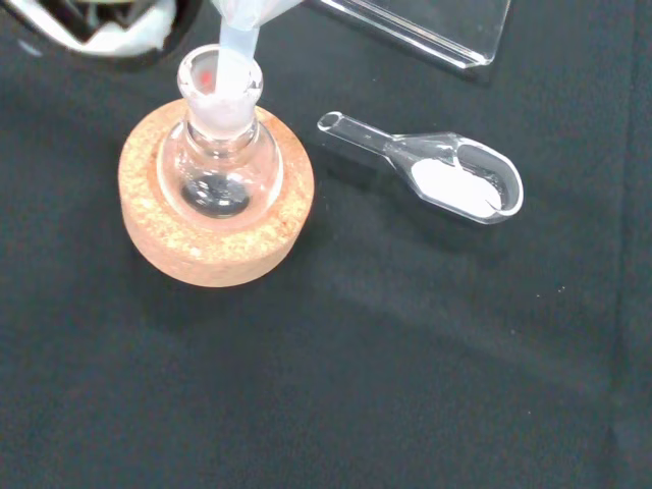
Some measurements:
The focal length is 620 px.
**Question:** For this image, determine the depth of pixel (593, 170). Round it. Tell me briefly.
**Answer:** The image puts pixel (593, 170) at a depth of 35cm.

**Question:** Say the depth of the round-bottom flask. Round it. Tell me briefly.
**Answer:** The depth of the round-bottom flask is 24cm.

